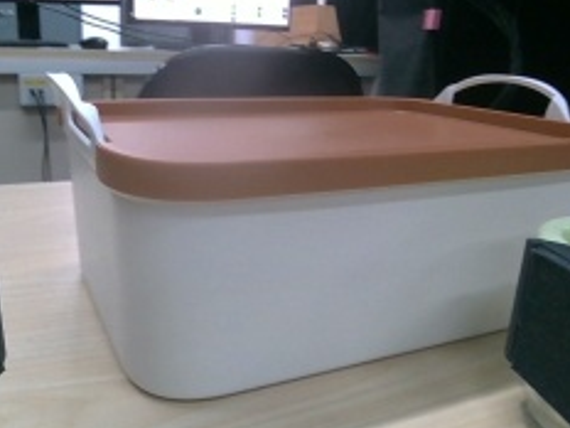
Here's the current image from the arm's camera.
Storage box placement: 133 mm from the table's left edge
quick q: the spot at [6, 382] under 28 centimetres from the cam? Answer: yes
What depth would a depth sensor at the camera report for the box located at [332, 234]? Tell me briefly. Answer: 20.7 centimetres or so.
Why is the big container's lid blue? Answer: The lid isn't blue; it's brown.
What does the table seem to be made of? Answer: The table seems to be made of light wood or a wood-look laminate.
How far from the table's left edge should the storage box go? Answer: The storage box should go 133 mm from the table's left edge.
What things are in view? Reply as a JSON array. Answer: ["white storage box with brown lid", "light wooden table", "black chair", "monitor", "power outlet", "cables", "dark gripper fingers"]
